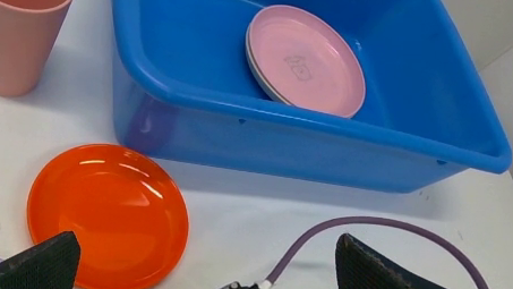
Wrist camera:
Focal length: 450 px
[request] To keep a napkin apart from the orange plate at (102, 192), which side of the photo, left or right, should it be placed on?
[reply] right
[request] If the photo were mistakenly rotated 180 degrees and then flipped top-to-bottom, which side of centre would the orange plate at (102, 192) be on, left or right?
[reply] right
